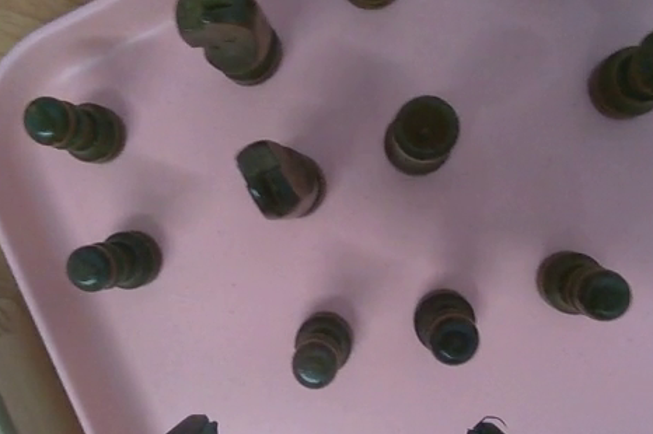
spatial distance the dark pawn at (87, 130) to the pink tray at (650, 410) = 6.3 inches.
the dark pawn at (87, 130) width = 0.5 inches.
